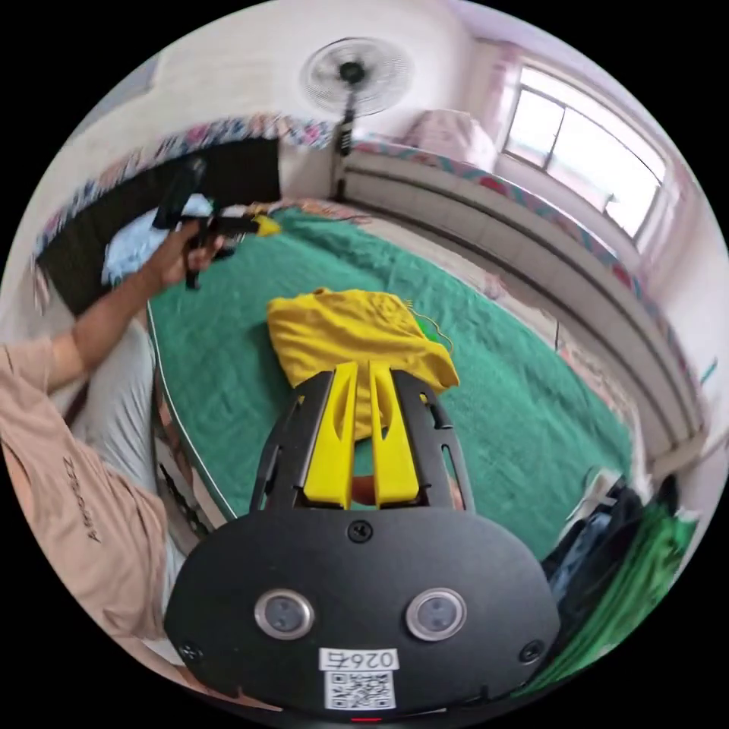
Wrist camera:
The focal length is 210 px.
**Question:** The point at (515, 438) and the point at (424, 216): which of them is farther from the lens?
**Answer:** The point at (424, 216).

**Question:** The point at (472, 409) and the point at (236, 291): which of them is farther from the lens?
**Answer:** The point at (236, 291).

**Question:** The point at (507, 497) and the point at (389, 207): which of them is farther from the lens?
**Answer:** The point at (389, 207).

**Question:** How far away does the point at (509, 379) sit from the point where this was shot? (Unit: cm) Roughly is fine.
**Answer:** 55 centimeters.

